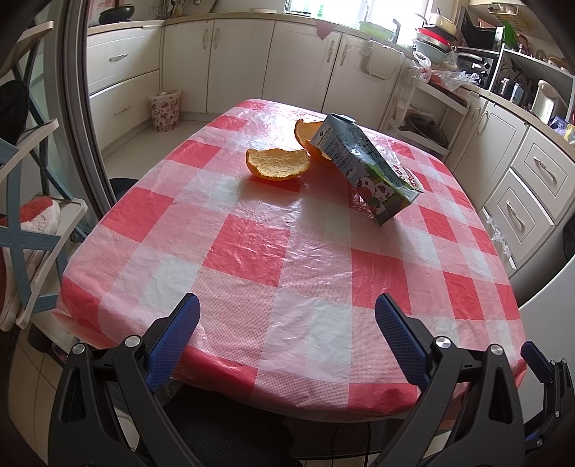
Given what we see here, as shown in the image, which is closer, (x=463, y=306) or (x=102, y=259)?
(x=102, y=259)

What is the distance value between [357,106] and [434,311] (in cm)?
125.3

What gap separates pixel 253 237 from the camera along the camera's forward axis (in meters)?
0.172

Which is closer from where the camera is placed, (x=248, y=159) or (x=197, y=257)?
(x=197, y=257)

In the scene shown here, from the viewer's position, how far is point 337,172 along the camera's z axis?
26.9cm

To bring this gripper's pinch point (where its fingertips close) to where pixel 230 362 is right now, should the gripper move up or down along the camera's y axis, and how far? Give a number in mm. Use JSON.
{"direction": "down", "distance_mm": 35}

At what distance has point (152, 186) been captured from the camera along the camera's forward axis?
187 mm

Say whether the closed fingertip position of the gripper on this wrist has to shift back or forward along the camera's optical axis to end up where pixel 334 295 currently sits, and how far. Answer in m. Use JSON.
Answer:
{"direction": "forward", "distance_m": 0.019}

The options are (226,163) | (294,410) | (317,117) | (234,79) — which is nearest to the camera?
(294,410)

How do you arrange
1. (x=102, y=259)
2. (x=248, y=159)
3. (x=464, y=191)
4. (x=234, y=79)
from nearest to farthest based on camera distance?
(x=102, y=259) < (x=248, y=159) < (x=464, y=191) < (x=234, y=79)

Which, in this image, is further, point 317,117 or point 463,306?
point 317,117

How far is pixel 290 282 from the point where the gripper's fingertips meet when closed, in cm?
2.0

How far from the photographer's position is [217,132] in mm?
287

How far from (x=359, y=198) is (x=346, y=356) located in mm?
175

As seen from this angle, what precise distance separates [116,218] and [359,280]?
0.212 meters

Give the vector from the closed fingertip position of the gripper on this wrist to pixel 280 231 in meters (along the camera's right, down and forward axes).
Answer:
(-0.004, -0.036, 0.051)

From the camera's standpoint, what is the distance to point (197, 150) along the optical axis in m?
0.246

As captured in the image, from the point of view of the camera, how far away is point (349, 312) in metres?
0.142

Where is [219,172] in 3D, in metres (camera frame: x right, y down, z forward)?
(-0.071, -0.065, 0.223)

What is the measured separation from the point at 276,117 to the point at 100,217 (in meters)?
0.496

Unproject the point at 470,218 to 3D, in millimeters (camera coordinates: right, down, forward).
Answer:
(313, -24, 276)

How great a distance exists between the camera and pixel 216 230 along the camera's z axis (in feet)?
0.555

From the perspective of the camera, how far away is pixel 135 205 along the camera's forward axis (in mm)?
167

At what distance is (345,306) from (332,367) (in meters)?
0.046

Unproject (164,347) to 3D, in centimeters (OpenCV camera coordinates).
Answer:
(-4.8, 4.5, 6.9)

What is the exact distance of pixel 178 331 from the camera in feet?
0.275

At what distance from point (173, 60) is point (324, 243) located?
153.9 centimetres
